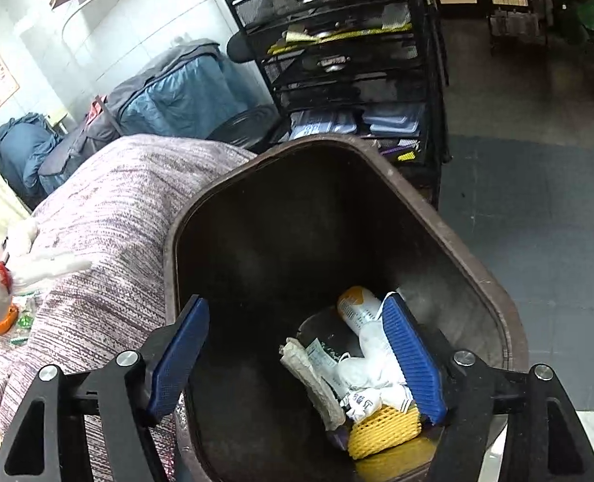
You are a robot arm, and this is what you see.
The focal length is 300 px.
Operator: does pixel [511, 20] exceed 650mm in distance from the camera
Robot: Yes.
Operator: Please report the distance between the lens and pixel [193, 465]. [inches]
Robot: 5.2in.
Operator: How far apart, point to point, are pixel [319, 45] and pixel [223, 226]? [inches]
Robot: 15.8in.
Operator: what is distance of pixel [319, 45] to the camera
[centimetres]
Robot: 46.9cm.
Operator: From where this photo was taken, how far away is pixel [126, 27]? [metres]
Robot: 1.090m.
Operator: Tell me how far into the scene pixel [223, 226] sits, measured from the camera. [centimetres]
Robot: 31.2cm.
